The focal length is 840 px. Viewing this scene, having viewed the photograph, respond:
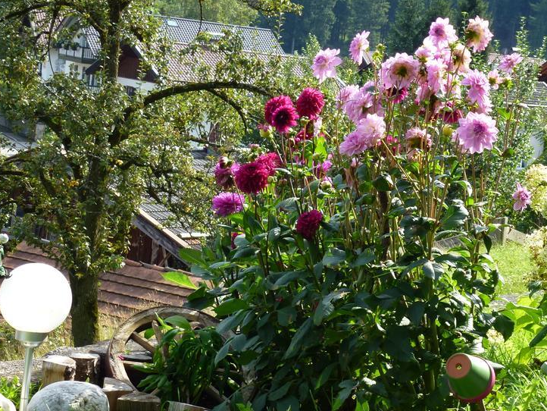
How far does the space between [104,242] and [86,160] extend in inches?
45.8

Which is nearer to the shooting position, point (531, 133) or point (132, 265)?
point (132, 265)

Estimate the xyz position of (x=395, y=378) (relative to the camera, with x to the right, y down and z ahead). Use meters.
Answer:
(0.42, 0.60, 2.91)

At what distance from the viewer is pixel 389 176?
285 cm

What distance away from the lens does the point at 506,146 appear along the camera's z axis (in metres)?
3.24

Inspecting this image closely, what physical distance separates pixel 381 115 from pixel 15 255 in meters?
13.0

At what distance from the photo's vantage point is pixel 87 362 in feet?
12.3

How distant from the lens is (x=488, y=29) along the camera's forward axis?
2.91 meters

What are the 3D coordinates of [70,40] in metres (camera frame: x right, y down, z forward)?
(-2.40, -1.95, 10.03)

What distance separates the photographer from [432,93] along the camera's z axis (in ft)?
9.55

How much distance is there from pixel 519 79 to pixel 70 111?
6.04 meters

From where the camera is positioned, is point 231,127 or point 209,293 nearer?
point 209,293

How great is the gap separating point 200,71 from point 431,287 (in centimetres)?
758

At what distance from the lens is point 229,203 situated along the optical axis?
11.9ft

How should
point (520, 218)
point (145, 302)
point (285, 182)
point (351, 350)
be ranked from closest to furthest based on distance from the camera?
point (351, 350), point (285, 182), point (520, 218), point (145, 302)

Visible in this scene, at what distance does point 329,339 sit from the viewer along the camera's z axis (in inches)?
116

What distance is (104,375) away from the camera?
152 inches

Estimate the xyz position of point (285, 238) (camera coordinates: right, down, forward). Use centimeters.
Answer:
(5, 13, 326)

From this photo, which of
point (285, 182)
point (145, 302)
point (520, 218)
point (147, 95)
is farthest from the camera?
point (145, 302)

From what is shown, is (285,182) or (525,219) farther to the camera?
(525,219)

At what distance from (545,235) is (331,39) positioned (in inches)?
2869

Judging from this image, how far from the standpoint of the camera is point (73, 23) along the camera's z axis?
1024 cm

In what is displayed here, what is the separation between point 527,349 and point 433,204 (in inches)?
40.0
